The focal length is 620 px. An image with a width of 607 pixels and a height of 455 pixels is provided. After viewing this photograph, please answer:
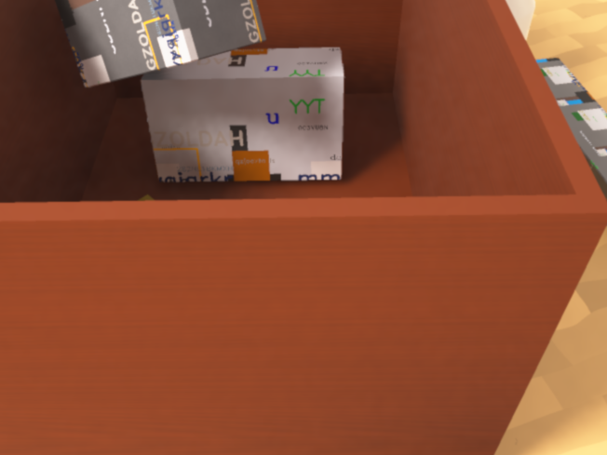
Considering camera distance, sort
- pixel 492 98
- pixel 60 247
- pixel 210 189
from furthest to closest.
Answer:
1. pixel 210 189
2. pixel 492 98
3. pixel 60 247

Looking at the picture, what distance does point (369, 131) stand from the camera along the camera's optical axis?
1.924ft

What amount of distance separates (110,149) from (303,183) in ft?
0.62

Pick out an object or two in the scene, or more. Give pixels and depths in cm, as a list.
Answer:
- box [249, 116]: 49.0 cm

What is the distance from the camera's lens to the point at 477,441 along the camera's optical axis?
1.060ft

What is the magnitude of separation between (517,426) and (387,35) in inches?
14.44

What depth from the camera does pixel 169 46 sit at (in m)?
0.37

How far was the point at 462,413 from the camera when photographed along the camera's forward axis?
0.30 metres

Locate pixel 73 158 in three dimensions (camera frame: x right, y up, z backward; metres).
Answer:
(-0.191, 0.057, -0.508)

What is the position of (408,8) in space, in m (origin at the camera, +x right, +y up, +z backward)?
(0.090, 0.188, -0.532)

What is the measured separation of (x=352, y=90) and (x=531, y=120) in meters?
0.39

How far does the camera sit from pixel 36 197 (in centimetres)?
43.7

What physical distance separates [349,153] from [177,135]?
0.16 m

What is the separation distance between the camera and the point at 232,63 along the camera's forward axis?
1.618 ft

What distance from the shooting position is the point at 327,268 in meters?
0.22

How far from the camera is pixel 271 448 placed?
329mm

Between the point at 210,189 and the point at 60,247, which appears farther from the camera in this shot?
the point at 210,189

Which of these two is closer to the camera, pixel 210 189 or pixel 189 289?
pixel 189 289
